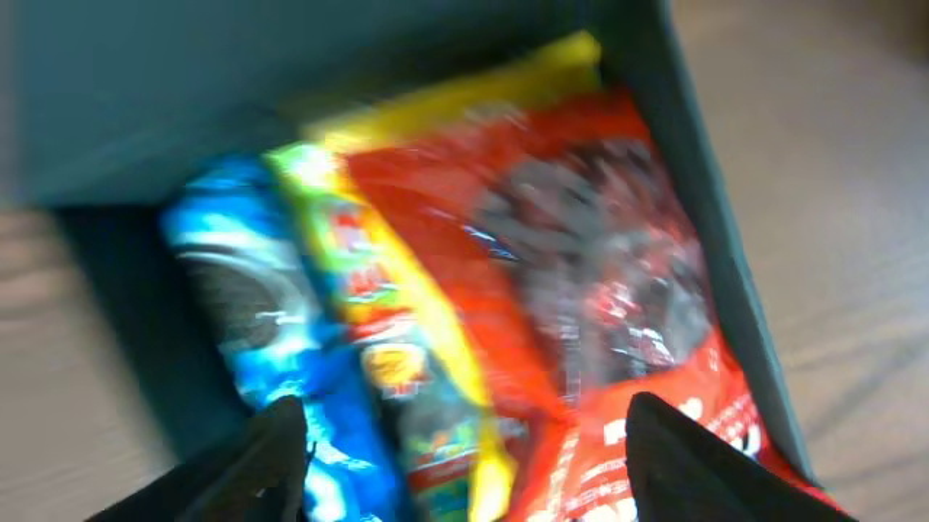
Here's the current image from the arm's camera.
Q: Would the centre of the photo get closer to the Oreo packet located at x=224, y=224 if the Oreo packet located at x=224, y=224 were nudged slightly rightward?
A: yes
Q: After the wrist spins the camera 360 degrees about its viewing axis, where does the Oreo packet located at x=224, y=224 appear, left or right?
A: left
